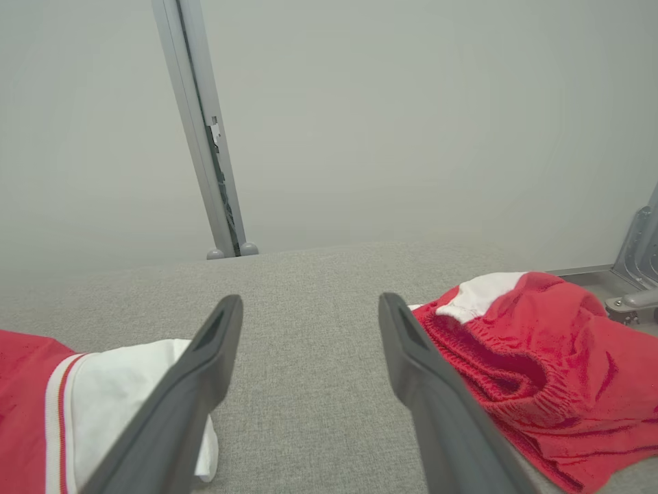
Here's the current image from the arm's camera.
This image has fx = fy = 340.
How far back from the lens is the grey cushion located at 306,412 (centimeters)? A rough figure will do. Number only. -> 21
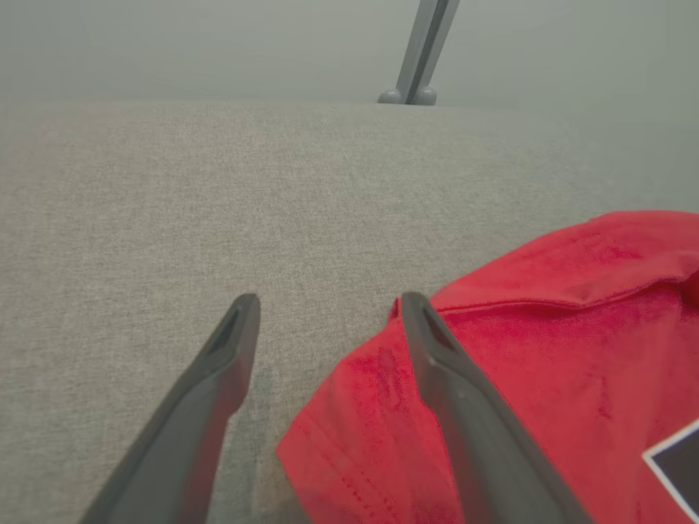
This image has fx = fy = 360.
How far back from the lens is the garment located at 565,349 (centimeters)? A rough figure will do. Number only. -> 15
